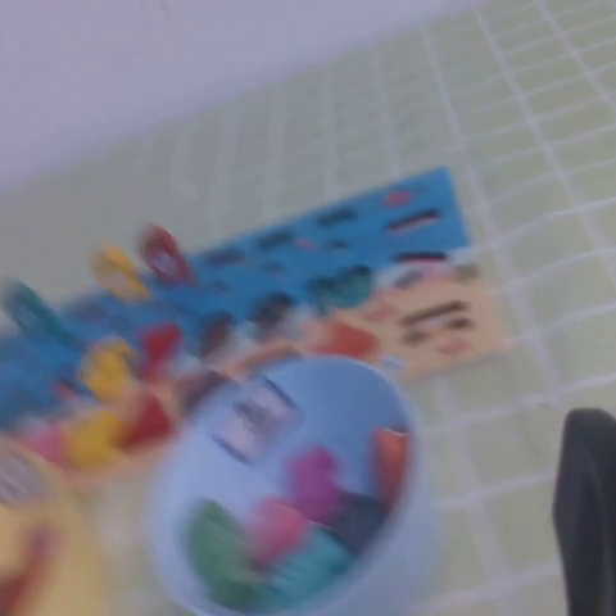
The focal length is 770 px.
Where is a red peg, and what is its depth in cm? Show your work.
Location: (161, 250)
Opposite edges: (149, 229), (176, 283)
Size in pixels = sqrt((176 - 149)^2 + (283 - 229)^2) = 60 px
Actual size: about 4.1 cm
Distance = focal length * actual size / size in pixels = 770 * 4.1 / 60 = 52.6 cm
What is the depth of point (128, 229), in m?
0.638
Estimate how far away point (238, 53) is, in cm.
73.8
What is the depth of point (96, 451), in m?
0.435
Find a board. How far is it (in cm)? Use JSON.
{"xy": [91, 379], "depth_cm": 48.7}
